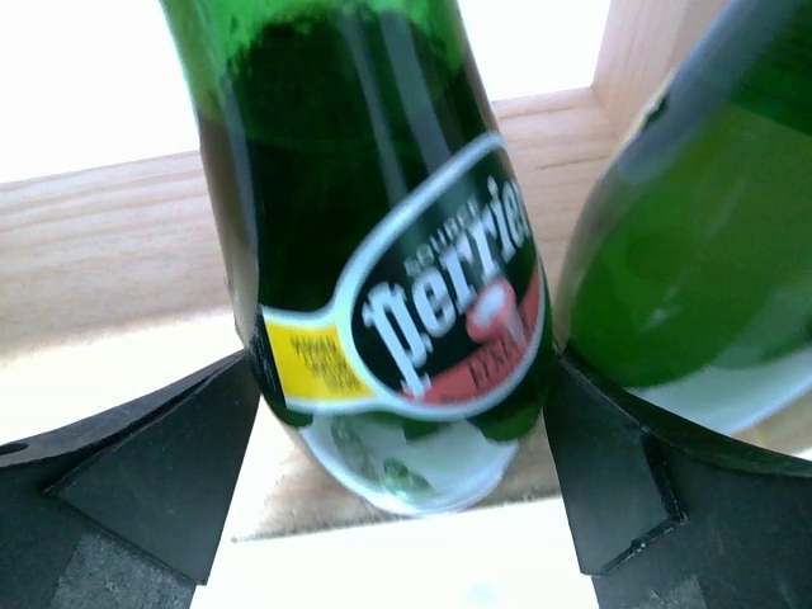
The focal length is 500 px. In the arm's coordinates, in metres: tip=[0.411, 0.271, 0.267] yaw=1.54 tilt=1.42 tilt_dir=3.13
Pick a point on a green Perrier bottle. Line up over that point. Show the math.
Green Perrier bottle: at (381, 190)
Spot straight below the gripper: (398, 363)
Gap right in the picture ~ 0.010 m, ignoring height (the point only appears left of the landing spot because of the viewpoint)
Gap up in the picture ~ -0.002 m
Picture right, in the arm's axes = (cos(yaw), sin(yaw)) = (cos(1.54), sin(1.54)) = (0.031, 1.000)
Picture up, in the arm's axes = (-sin(yaw), cos(yaw)) = (-1.000, 0.031)
Move = gap right * picture right + gap up * picture up = 0.010 * (0.031, 1.000) + (-0.002) * (-1.000, 0.031) = (0.002, 0.010) m
Target = tip + move = (0.411, 0.271) + (0.002, 0.010) = (0.413, 0.281) m
Distance to move = sqrt(0.002**2 + 0.010**2) = 0.010 m
Lined up already (within 0.02 m)? 0.010 < 0.02, so yes
